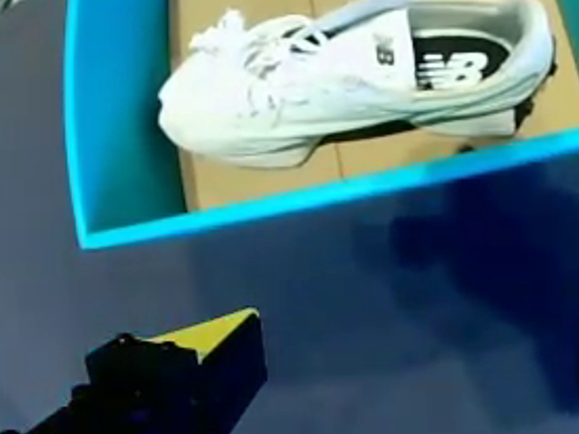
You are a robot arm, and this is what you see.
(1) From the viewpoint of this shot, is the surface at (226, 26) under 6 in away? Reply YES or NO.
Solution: NO
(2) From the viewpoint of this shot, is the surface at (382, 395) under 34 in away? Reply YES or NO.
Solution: YES
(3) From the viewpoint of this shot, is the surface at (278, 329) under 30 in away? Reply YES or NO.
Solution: YES
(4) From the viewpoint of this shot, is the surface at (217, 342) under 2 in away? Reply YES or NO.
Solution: NO
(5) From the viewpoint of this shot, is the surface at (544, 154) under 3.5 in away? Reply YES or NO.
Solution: NO
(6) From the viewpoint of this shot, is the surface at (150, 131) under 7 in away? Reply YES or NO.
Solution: NO
